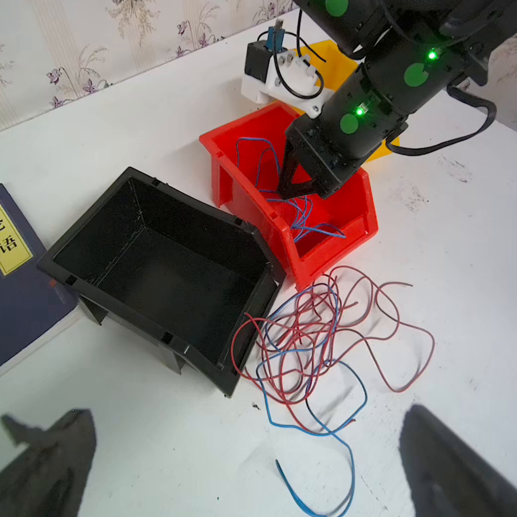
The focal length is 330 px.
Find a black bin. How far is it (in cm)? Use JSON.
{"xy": [166, 260], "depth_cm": 35.9}
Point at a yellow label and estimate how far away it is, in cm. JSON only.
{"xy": [1, 236], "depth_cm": 35.2}
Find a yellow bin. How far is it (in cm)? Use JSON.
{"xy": [338, 67], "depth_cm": 47.8}
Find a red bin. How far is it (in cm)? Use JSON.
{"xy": [305, 257], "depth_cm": 32.6}
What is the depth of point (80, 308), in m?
0.32
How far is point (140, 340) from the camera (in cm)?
31.5
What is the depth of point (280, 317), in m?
0.33
